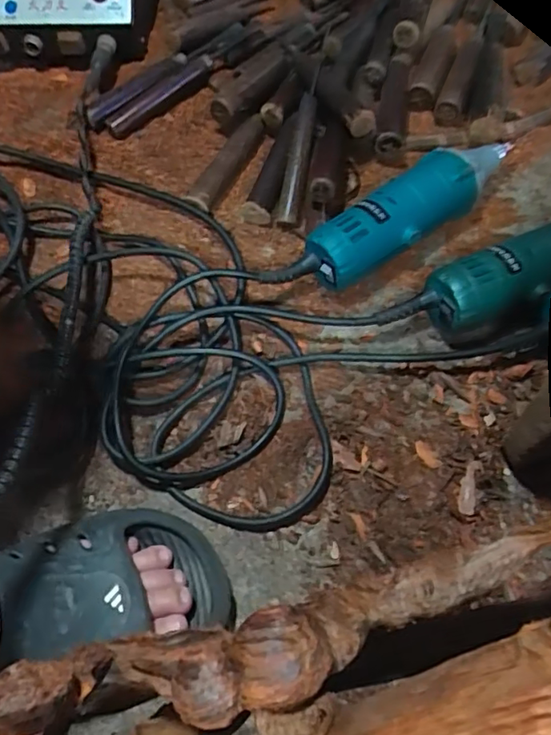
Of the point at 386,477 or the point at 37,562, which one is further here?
the point at 386,477

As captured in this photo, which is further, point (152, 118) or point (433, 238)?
point (152, 118)

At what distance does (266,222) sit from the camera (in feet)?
1.580

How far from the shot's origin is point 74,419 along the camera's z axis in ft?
1.332

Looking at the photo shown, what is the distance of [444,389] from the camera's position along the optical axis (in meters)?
0.424

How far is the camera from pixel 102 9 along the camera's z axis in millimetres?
541

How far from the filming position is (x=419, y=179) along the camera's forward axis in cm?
44.6

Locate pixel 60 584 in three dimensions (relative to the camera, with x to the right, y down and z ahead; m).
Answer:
(-0.120, 0.121, 0.318)

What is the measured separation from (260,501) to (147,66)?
0.442 meters

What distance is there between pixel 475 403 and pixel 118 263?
30.4 centimetres

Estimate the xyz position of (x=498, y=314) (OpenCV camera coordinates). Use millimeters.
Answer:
(164, -39, 420)

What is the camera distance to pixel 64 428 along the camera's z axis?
401 mm

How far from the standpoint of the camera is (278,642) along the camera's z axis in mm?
171

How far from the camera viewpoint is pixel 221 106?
502 mm

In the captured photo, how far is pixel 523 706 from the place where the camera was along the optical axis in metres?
0.139

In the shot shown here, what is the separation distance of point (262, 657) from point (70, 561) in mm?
199

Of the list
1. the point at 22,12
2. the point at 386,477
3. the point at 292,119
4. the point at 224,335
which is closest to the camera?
the point at 386,477

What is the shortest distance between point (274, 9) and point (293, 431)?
1.528 ft

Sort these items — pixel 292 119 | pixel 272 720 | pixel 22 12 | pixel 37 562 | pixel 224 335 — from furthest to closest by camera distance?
1. pixel 22 12
2. pixel 292 119
3. pixel 224 335
4. pixel 37 562
5. pixel 272 720

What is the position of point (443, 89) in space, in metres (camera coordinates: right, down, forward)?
(0.151, -0.250, 0.513)

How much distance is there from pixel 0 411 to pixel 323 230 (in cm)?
27.9

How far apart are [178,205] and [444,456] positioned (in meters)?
0.300
